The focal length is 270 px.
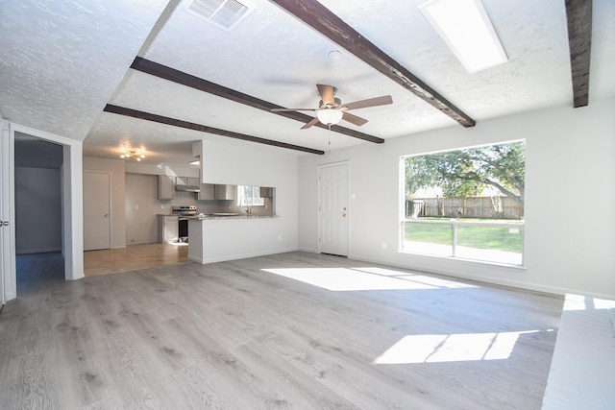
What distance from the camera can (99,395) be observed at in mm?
1673

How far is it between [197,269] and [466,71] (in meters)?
4.84

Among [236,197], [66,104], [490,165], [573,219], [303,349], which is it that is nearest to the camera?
[303,349]

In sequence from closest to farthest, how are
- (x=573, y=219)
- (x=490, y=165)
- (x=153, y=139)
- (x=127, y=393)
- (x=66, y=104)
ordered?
(x=127, y=393) < (x=66, y=104) < (x=573, y=219) < (x=490, y=165) < (x=153, y=139)

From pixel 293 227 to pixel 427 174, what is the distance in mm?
3495

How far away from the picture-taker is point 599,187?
3309mm

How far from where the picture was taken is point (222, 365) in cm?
199

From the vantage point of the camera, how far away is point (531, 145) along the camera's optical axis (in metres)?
3.78

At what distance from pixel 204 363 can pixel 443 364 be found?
1.76 metres

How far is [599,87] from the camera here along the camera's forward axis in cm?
300

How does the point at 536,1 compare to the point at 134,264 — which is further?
the point at 134,264

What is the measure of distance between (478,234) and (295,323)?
10.9ft

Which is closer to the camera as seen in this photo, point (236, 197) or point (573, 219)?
point (573, 219)

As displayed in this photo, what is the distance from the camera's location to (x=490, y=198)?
4.24m

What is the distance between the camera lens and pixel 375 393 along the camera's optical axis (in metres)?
1.70

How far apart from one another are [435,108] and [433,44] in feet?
4.74

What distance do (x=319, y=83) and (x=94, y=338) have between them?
3.16m

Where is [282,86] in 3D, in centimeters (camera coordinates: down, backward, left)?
(-126, -290, 27)

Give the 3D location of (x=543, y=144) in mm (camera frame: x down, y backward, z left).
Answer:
(-816, -3688, -3180)

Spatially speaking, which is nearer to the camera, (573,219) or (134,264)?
(573,219)

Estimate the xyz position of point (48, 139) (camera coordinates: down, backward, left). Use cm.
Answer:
(-93, -388, 368)

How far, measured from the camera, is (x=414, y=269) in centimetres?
489

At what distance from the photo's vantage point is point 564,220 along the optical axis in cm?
354
